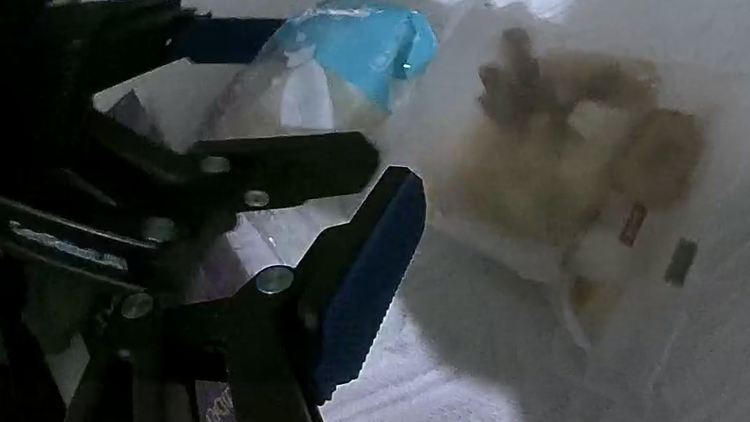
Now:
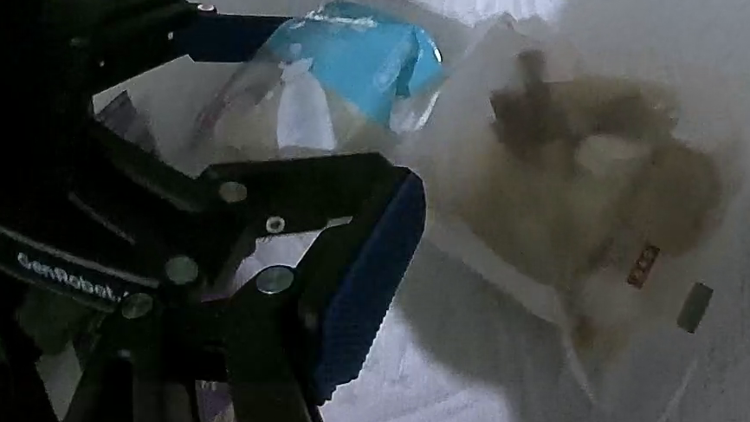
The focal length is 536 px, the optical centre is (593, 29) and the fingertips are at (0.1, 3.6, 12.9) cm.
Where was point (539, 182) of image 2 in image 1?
[528, 152]
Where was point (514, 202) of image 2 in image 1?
[504, 171]
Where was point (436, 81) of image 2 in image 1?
[430, 61]
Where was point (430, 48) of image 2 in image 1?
[427, 32]
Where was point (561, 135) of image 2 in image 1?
[550, 107]
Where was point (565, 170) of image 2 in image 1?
[554, 140]
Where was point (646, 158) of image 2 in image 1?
[633, 125]
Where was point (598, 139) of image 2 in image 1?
[586, 104]
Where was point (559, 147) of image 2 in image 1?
[548, 119]
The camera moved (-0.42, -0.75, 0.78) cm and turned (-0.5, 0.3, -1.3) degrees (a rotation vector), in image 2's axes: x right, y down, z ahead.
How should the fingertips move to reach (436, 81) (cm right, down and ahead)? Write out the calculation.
Match in image 1: (430, 61)
Lens distortion: small
With the camera's turn undone = (430, 61) rotated by (0.5, -0.3, 1.3) degrees = (426, 53)
Disparity in y = 53 - 81 = -28 px
Pixels from centre = 53 - 29 = 24 px
Depth = (focal length * move down - pixels from centre * move ahead) / disparity = (536 * (-0.75) - 24 * 0.78) / (-28) = (-402 - 18.72) / (-28) = -420.72 / (-28) = 15.0 cm
Right of the camera: about -4.6 cm
Down from the camera: about 1.5 cm
Offset = (right, down, depth) - fingertips = (-4.6, 1.5, 15.0) - (0.1, 3.6, 12.9) = (-4.7, -2.1, 2.1) cm
Between the fingers? no
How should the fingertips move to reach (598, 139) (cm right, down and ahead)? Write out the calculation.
Match in image 1: (586, 104)
Lens distortion: small
With the camera's turn undone = (586, 104) rotated by (0.5, -0.3, 1.3) degrees = (582, 99)
Disparity in y = 99 - 139 = -40 px
Pixels from centre = 99 - 29 = 70 px
Depth = (focal length * move down - pixels from centre * move ahead) / disparity = (536 * (-0.75) - 70 * 0.78) / (-40) = (-402 - 54.6) / (-40) = -456.6 / (-40) = 11.4 cm
Right of the camera = (x - centre x) * depth / focal length = (598 - 593) * 11.4 / 536 = 0.1 cm
Down from the camera = (y - centre y) * depth / focal length = (139 - 29) * 11.4 / 536 = 2.3 cm
Offset = (right, down, depth) - fingertips = (0.1, 2.3, 11.4) - (0.1, 3.6, 12.9) = (0.0, -1.3, -1.5) cm
Between the fingers? maybe
